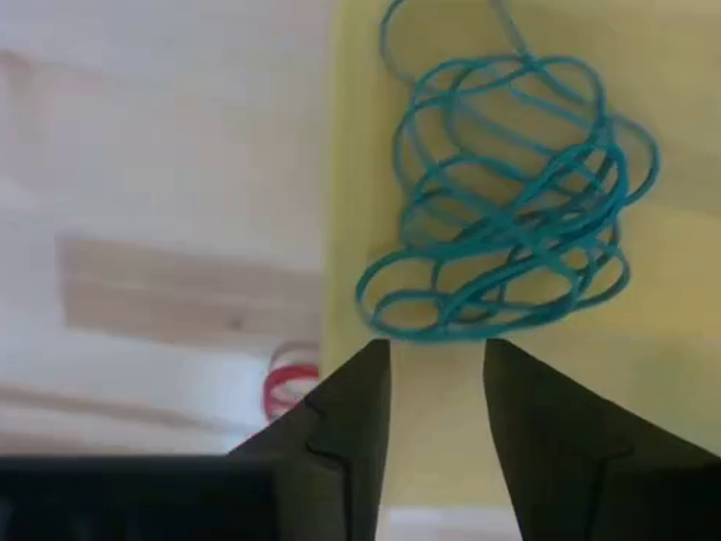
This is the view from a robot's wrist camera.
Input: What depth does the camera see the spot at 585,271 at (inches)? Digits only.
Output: 6.4
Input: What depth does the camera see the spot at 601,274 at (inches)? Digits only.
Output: 6.5
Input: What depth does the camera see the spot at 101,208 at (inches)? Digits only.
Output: 6.2
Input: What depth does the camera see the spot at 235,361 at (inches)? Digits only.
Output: 7.3
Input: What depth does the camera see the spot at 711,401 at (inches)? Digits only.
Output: 7.7
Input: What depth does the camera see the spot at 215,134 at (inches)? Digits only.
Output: 5.7
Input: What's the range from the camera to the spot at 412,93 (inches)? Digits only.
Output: 5.4
